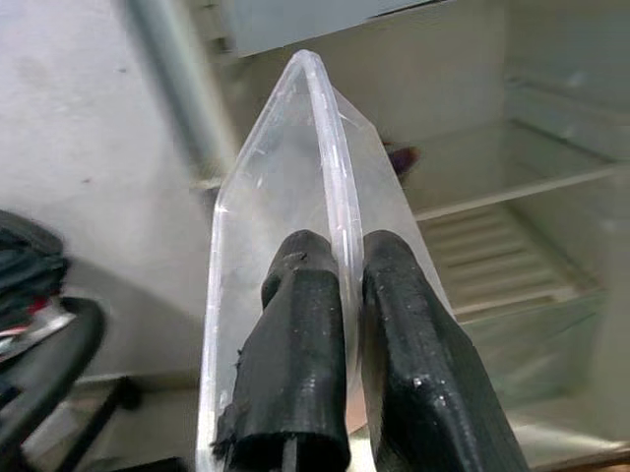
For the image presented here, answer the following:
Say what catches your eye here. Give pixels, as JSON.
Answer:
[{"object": "container", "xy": [286, 187]}]

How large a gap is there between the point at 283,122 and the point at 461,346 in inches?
5.56

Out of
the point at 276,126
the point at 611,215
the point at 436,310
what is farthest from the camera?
the point at 611,215

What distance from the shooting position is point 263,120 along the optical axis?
19.4cm

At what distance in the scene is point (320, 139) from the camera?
0.11m

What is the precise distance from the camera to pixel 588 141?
46.8cm

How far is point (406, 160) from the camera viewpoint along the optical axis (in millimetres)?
510

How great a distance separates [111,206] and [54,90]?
23.7 cm

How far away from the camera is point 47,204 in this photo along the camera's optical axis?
84.9cm

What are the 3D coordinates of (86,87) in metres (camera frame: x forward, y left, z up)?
(0.721, 0.413, 0.261)

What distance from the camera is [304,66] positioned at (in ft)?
0.49

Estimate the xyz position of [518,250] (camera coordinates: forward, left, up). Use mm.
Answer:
(579, -295, -27)

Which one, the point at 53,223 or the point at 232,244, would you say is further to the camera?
the point at 53,223

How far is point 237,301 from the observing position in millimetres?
179

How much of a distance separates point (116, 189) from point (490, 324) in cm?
73.7

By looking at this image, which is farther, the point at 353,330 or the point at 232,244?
the point at 232,244

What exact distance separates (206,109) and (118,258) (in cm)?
71.8

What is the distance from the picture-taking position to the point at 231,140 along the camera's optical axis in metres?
0.33
